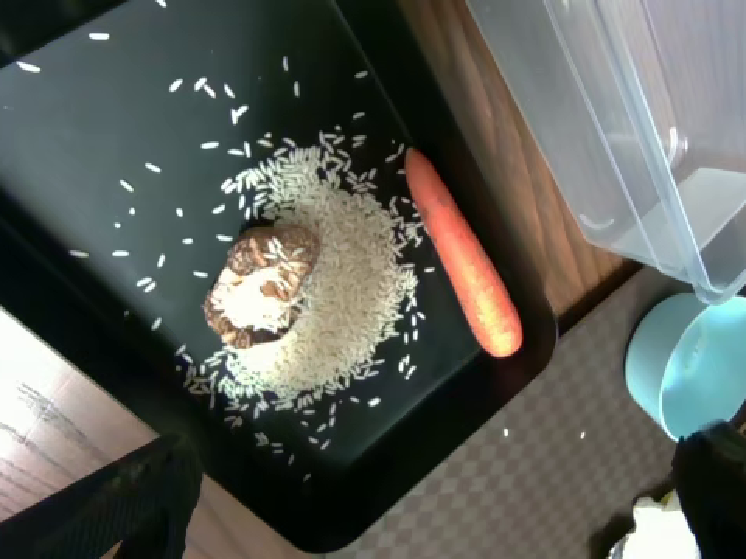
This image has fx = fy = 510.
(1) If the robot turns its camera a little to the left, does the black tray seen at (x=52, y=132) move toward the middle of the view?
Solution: Yes
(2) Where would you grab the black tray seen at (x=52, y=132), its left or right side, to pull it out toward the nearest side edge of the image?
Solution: Left
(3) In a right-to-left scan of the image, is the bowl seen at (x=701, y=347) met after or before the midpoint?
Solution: Before
